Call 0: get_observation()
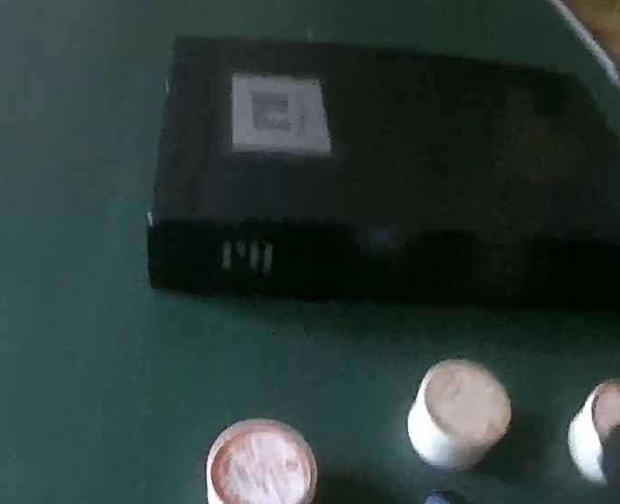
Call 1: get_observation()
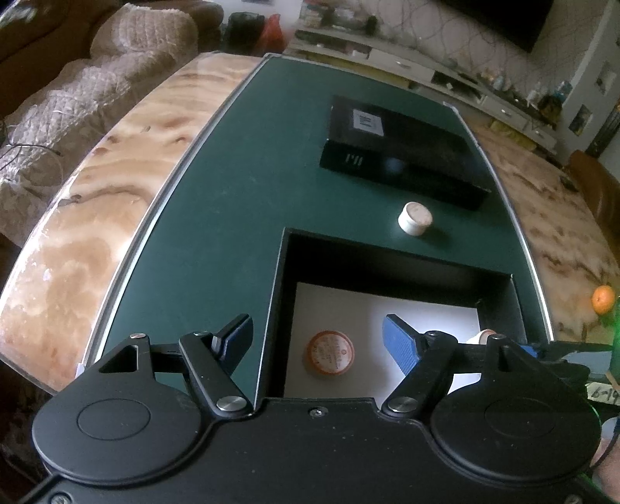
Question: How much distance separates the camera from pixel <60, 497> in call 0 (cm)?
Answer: 23.5 centimetres

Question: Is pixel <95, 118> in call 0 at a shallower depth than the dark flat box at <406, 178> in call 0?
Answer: No

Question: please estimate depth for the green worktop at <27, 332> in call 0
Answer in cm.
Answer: 28.6 centimetres

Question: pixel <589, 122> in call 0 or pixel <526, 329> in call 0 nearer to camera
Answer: Pixel <526, 329> in call 0

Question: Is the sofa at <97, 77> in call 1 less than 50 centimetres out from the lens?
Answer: No

